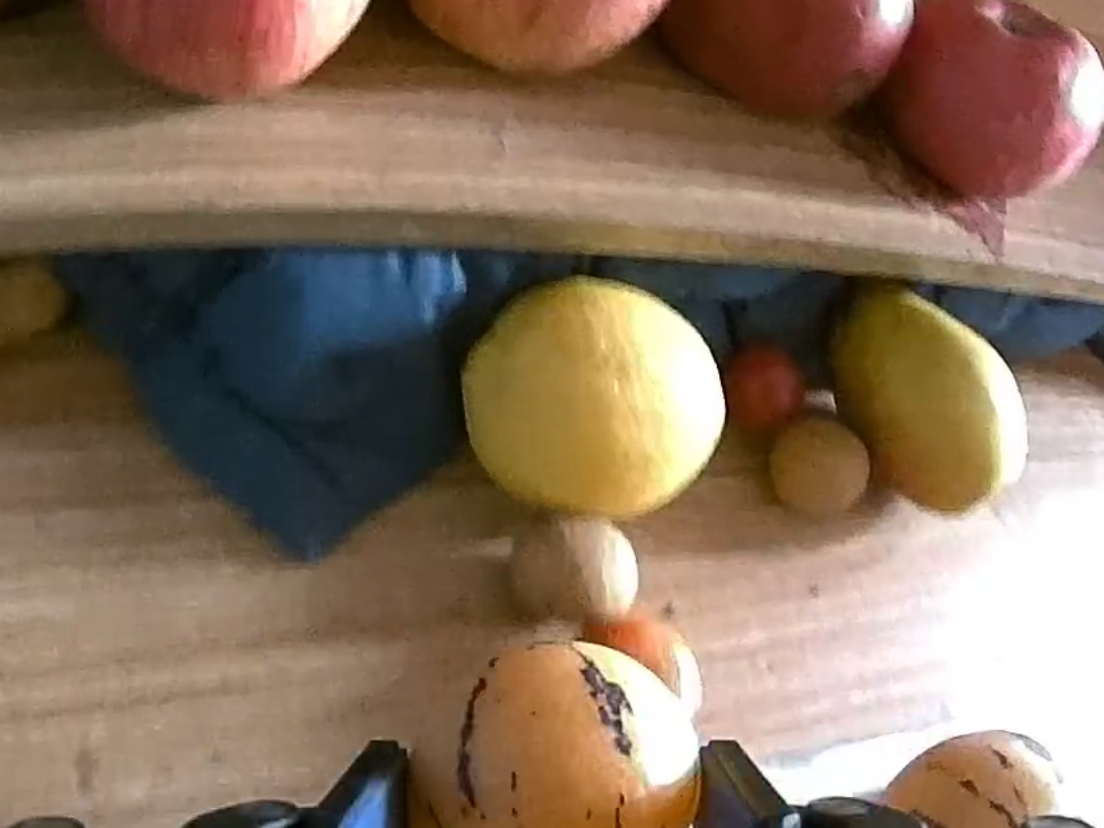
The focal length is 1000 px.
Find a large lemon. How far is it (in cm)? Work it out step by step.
Position in the image: (590, 390)
Edge pixels: (462, 375), (722, 418)
Size in the image = sqrt((722 - 462)**2 + (418 - 375)**2) = 264 px
Physical size ~ 6.2 cm
Distance = focal length * physical size / size in the image = 1000 * 6.2 / 264 = 23.5 cm
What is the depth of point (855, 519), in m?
0.284
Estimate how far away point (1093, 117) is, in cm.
23.3
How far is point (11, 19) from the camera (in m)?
0.183
